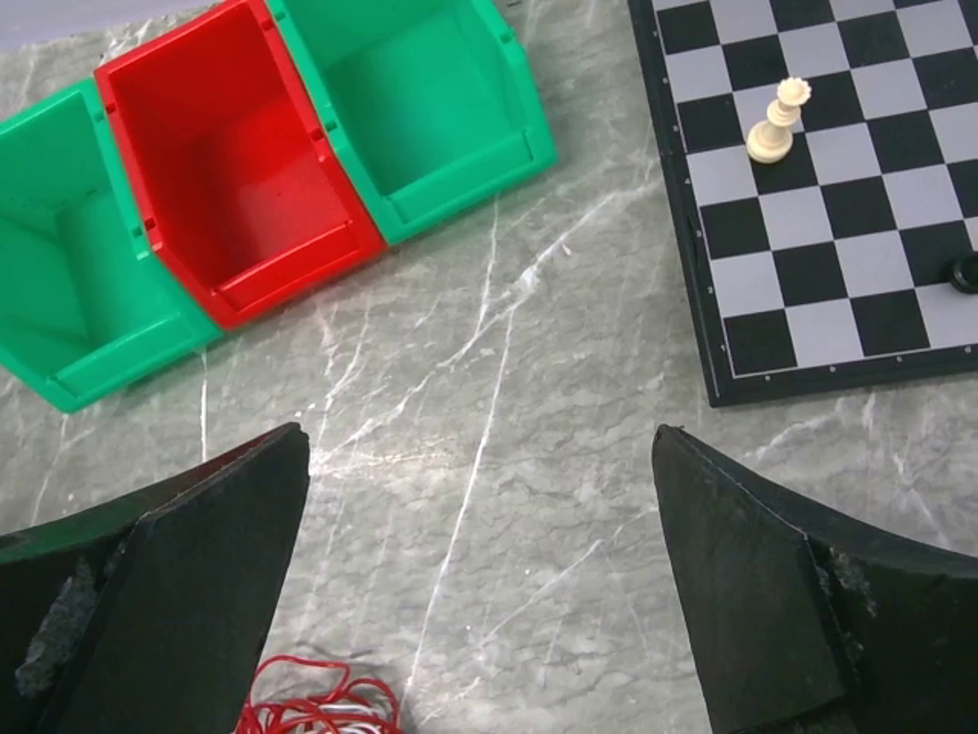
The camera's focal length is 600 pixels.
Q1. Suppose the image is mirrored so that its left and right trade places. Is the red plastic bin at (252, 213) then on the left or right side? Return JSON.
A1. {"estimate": "right"}

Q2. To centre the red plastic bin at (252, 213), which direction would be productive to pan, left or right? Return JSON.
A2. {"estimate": "left"}

